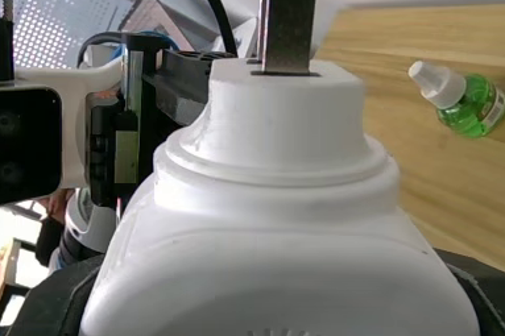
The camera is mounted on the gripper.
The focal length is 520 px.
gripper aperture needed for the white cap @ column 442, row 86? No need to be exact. 1 inch
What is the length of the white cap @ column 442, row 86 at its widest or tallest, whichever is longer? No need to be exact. 2 inches
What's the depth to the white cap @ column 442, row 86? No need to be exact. 17 inches
